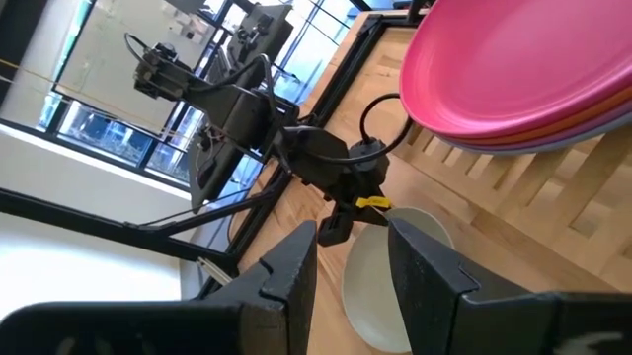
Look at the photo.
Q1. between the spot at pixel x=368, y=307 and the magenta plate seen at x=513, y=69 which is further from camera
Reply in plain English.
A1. Out of the spot at pixel x=368, y=307 and the magenta plate seen at x=513, y=69, the one further from the camera is the spot at pixel x=368, y=307.

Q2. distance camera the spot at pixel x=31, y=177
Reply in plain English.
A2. The camera is separated from the spot at pixel x=31, y=177 by 300.1 cm.

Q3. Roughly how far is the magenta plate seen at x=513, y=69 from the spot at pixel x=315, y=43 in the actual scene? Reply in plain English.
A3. The segment joining the magenta plate seen at x=513, y=69 and the spot at pixel x=315, y=43 has a length of 306.6 cm.

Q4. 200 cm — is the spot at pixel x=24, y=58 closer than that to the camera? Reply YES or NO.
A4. NO

